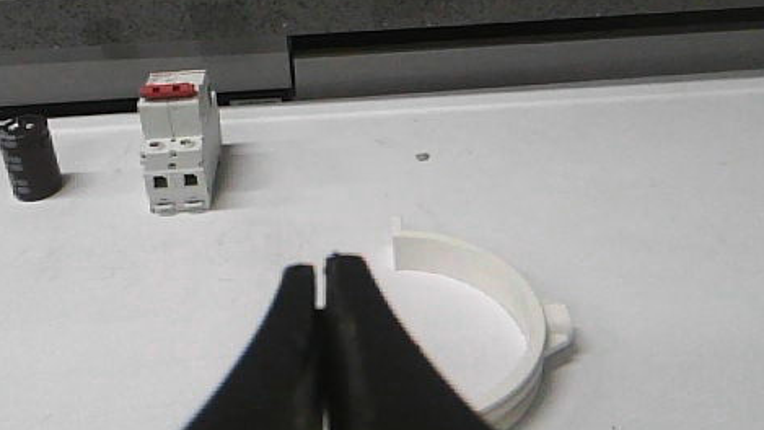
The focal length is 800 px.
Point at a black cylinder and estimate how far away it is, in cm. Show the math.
Pixel: (23, 137)
Endpoints: (18, 116), (40, 199)
Size in pixels = √((40 − 18)² + (199 − 116)²) = 86 px
Actual size ≈ 5.3 cm
Distance from the camera = focal length × actual size ÷ size in pixels = 800 × 5.3 ÷ 86 = 49.3 cm
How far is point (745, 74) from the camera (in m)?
0.577
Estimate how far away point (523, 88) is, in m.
0.581
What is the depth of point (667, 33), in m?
0.572
